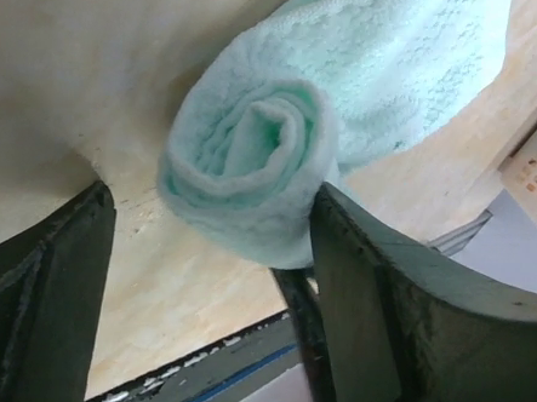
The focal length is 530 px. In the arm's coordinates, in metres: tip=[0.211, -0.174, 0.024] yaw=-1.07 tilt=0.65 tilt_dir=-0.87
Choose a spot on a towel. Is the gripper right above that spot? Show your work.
Towel: at (301, 108)
Going straight down, the gripper lands at: (208, 195)
Gap right in the picture ≈ 0.024 m
Gap up in the picture ≈ 0.026 m
Picture right, in the arm's axes = (cos(yaw), sin(yaw)) = (cos(-1.07), sin(-1.07)) = (0.480, -0.877)
Picture up, in the arm's axes = (-sin(yaw), cos(yaw)) = (0.877, 0.480)
Move = gap right · picture right + gap up · picture up = 0.024 · (0.480, -0.877) + 0.026 · (0.877, 0.480) = (0.034, -0.009) m
New position = tip + move = (0.211, -0.174) + (0.034, -0.009) = (0.245, -0.183) m
Distance to move = √(0.034² + (-0.009)²) = 0.035 m
Lined up (within 0.02 m)? 0.035 ≥ 0.02, so no
